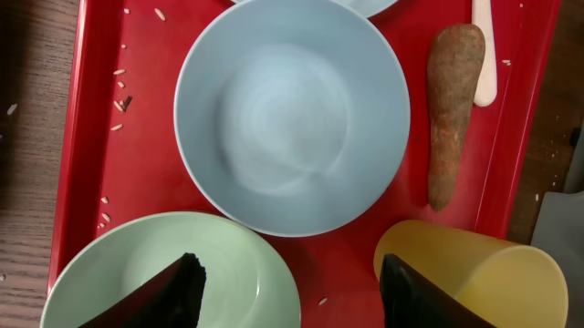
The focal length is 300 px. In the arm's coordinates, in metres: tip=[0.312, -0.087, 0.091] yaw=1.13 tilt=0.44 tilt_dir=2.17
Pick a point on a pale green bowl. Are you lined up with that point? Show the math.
Pale green bowl: at (231, 268)
Going straight down, the gripper lands at: (264, 222)
Offset right in the picture ~ -0.016 m
Offset up in the picture ~ -0.041 m
Picture right, in the arm's axes = (cos(yaw), sin(yaw)) = (cos(1.13), sin(1.13)) = (0.427, 0.904)
Picture up, in the arm's axes = (-sin(yaw), cos(yaw)) = (-0.904, 0.427)
Move = offset right * picture right + offset up * picture up = -0.016 * (0.427, 0.904) + (-0.041) * (-0.904, 0.427) = (0.030, -0.032) m
New position = tip + move = (0.312, -0.087) + (0.030, -0.032) = (0.342, -0.119) m
Length of the move = sqrt(0.030**2 + (-0.032)**2) = 0.044 m
Lined up (within 0.02 m)? 0.044 >= 0.02, so no
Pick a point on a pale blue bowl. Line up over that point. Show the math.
Pale blue bowl: at (292, 118)
Going straight down, the gripper lands at: (264, 222)
Offset right in the picture ~ 0.024 m
Offset up in the picture ~ 0.055 m
Picture right, in the arm's axes = (cos(yaw), sin(yaw)) = (cos(1.13), sin(1.13)) = (0.427, 0.904)
Picture up, in the arm's axes = (-sin(yaw), cos(yaw)) = (-0.904, 0.427)
Move = offset right * picture right + offset up * picture up = 0.024 * (0.427, 0.904) + 0.055 * (-0.904, 0.427) = (-0.039, 0.045) m
New position = tip + move = (0.312, -0.087) + (-0.039, 0.045) = (0.273, -0.042) m
Length of the move = sqrt((-0.039)**2 + 0.045**2) = 0.060 m
Lined up before moving (within 0.02 m)? 0.060 >= 0.02, so no
